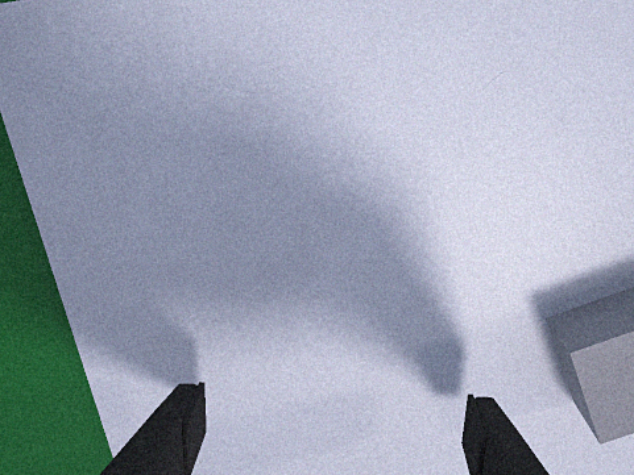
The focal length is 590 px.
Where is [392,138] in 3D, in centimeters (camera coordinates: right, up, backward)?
(2.0, 2.7, -15.7)

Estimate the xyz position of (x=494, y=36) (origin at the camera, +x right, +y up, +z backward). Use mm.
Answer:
(45, 51, -146)

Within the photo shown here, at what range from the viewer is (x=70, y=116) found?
0.157 m

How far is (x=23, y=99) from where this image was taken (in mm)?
156

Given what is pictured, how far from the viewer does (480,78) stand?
0.150 metres

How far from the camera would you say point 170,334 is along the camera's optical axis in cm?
17.9

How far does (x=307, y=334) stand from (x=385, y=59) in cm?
8.3

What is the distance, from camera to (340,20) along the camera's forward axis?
14.6 cm

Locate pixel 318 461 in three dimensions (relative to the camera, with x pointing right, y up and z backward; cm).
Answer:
(0.1, -7.3, -19.4)

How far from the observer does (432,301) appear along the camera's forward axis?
17.3 centimetres

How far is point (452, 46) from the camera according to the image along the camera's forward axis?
0.148 meters

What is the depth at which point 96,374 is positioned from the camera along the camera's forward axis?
18.5cm

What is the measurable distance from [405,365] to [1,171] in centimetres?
12.8

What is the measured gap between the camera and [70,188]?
16.4 centimetres
